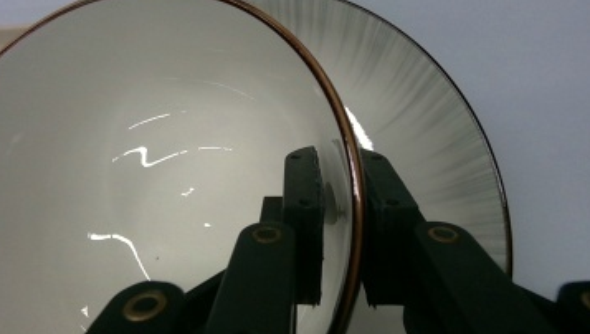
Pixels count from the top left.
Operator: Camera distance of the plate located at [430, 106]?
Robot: 11.8 centimeters
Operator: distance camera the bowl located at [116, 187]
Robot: 14.1 centimeters
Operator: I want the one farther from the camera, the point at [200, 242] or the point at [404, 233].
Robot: the point at [200, 242]
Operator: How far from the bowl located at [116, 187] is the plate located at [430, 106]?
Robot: 12.0 centimeters
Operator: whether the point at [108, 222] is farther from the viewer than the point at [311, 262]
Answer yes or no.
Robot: yes
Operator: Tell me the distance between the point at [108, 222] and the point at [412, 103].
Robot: 12.4 centimeters
